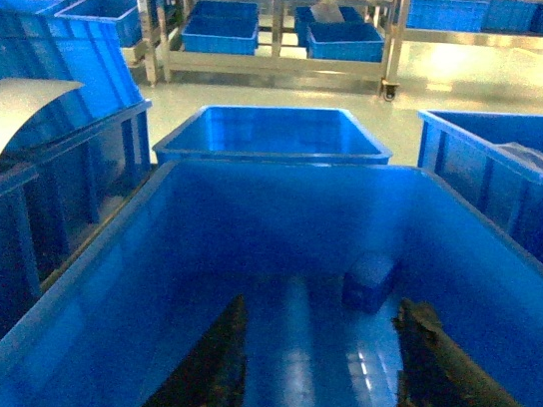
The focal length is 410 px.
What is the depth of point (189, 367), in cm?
7.6
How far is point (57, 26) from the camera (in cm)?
59.3
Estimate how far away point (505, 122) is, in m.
0.914
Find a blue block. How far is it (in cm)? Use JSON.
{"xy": [368, 277], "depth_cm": 46.5}
